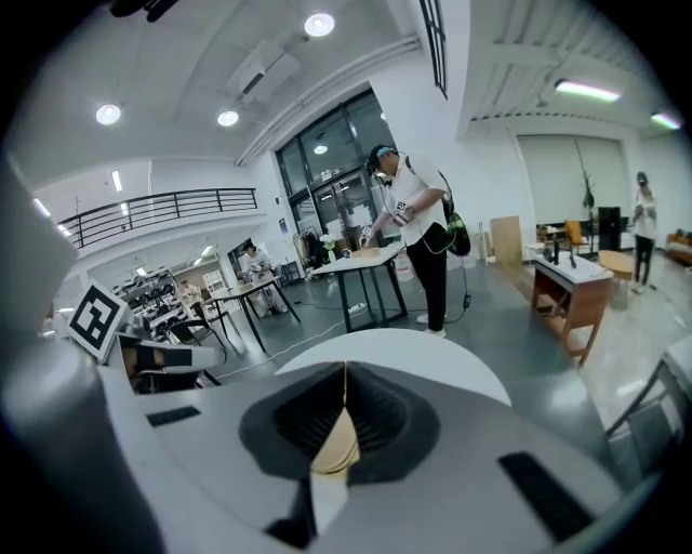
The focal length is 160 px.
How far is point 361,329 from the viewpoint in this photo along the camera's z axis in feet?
5.368

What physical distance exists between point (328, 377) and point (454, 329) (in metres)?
1.549

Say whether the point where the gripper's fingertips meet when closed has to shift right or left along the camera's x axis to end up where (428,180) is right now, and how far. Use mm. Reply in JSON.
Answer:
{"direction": "right", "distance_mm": 543}

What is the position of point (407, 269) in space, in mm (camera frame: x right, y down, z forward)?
(1019, -172, 2683)

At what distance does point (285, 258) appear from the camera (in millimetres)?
5010

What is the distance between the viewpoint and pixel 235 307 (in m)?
4.228

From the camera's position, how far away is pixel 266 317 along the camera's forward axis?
9.332 ft

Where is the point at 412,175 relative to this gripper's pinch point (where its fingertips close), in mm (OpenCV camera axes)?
(458, -774, 867)

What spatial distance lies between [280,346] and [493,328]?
7.113 feet

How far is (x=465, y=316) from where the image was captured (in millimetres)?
1355

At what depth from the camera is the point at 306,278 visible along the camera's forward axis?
15.967 feet

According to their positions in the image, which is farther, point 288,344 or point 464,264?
point 464,264

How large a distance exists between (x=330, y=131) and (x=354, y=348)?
520.3 centimetres

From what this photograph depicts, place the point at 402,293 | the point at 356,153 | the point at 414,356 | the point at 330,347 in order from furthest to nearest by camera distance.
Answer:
the point at 356,153 → the point at 402,293 → the point at 330,347 → the point at 414,356

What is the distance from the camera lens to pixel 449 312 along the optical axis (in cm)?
150.9

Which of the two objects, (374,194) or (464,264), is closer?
(464,264)

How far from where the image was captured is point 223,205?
154.37 inches

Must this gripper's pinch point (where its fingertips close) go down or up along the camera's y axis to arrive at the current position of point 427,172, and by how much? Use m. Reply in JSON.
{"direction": "up", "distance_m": 0.764}

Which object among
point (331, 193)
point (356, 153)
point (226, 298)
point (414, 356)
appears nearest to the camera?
point (414, 356)

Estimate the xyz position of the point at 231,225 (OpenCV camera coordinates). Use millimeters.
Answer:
(-3278, -1552, 3961)

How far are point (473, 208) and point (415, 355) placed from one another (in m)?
3.466

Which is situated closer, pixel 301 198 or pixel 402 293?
pixel 402 293

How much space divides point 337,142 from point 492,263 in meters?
4.481

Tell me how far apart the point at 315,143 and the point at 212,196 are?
3.346 m

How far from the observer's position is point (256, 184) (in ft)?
15.039

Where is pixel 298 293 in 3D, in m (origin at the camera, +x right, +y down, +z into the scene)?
(-1.144, 0.325, 3.778)

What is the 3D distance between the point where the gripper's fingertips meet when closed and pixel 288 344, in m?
1.949
